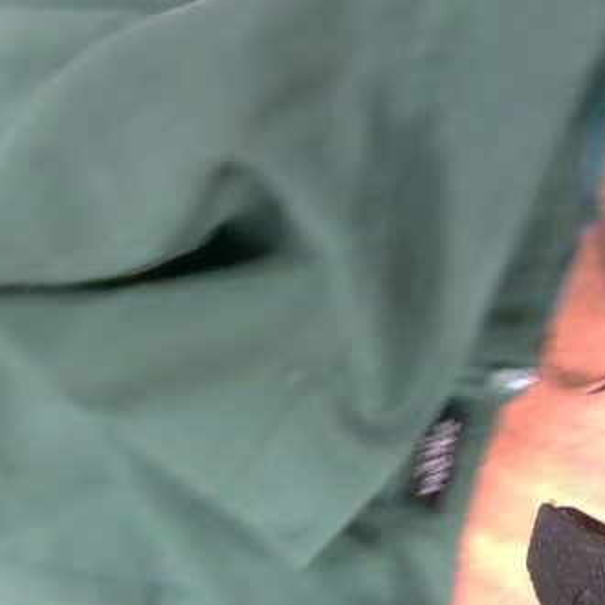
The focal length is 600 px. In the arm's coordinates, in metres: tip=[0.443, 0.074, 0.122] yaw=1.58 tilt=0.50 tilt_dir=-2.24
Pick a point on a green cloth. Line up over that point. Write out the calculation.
Green cloth: pixel (164, 222)
Spot straight below the gripper: (382, 393)
Error right in the image ≈ -0.084 m
Error up in the image ≈ 0.053 m
Image right, in the arm's axes = (cos(yaw), sin(yaw)) = (cos(1.58), sin(1.58)) = (-0.009, 1.000)
Image up, in the arm's axes = (-sin(yaw), cos(yaw)) = (-1.000, -0.009)
Move = error right · image right + error up · image up = -0.084 · (-0.009, 1.000) + 0.053 · (-1.000, -0.009) = (-0.052, -0.084) m
New position = tip + move = (0.443, 0.074) + (-0.052, -0.084) = (0.391, -0.010) m
Distance to move = √((-0.052)² + (-0.084)²) = 0.099 m
Lined up before the move (within 0.02 m)? 0.099 ≥ 0.02, so no
